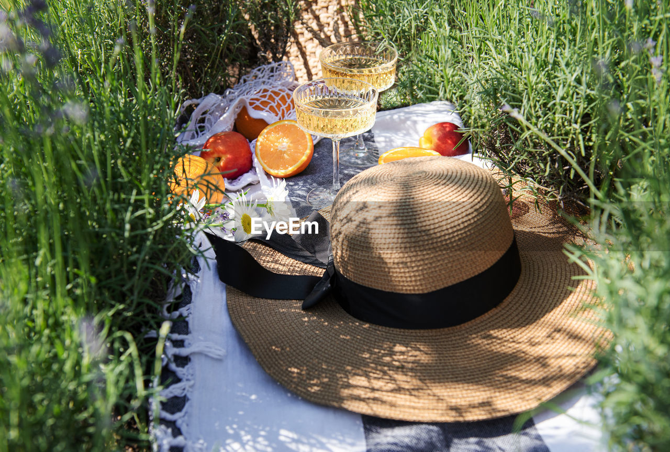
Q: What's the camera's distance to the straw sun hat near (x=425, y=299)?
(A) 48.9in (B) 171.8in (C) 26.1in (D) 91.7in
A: (C)
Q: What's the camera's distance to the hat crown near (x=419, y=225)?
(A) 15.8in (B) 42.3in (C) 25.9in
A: (C)
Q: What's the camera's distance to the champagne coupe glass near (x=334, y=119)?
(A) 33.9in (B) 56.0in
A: (A)
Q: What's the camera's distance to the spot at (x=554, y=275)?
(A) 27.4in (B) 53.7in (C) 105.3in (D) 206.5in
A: (A)
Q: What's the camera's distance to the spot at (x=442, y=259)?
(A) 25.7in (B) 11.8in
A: (A)
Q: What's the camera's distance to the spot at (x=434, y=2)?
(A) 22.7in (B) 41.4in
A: (B)
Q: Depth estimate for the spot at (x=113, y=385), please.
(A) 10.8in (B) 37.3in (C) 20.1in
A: (C)
